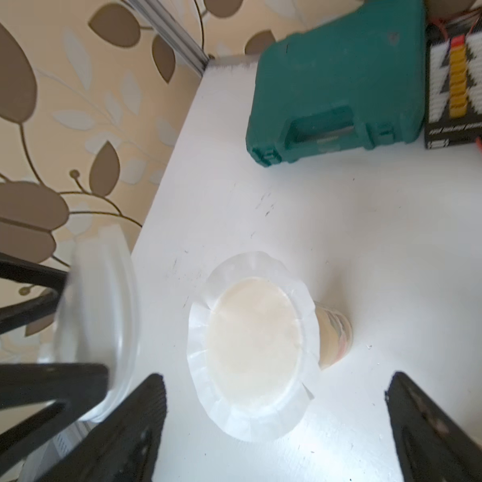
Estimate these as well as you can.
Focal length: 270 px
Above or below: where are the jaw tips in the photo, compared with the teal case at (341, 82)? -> Below.
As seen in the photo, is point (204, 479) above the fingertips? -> No.
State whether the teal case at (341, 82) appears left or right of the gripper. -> Right.
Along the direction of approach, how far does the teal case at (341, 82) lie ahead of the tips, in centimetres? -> 33.8 centimetres.
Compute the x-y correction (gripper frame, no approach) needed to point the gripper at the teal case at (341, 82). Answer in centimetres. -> Right by 8.8 centimetres / up by 9.7 centimetres.
